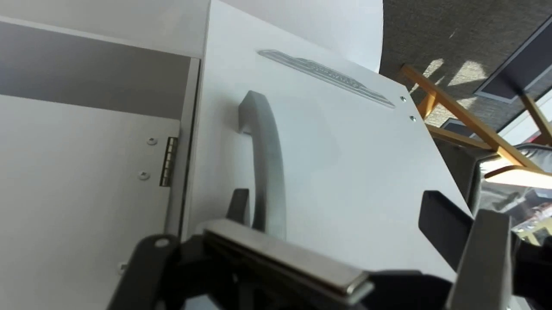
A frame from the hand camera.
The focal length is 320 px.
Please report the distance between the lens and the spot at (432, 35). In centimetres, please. ~129.4 centimetres
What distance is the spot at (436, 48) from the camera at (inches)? ~52.9 inches
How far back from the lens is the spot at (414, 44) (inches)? ~52.0 inches
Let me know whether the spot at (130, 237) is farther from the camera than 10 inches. no
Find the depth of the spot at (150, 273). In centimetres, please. ~9.6 centimetres
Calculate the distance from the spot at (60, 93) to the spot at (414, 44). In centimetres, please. ~132.5 centimetres
